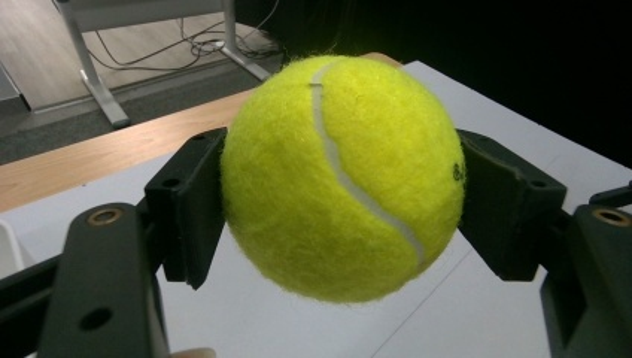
Are the camera and pixel (181, 236) more than 4 centimetres apart?
yes
If you measured from the camera, would pixel (127, 225) or pixel (45, 58) be closer?
pixel (127, 225)
Depth to pixel (467, 58), please. Report lengths in cm.
103.5
Quick check: how far is pixel (127, 225) from pixel (339, 248), in cm?
4.7
From this vantage point, how far off is pixel (449, 227), in cm?
8.5
Tell me the distance between the camera and pixel (327, 137). Report lengths in cm.
7.4
distance camera pixel (339, 248)
Report lengths in cm.
7.6
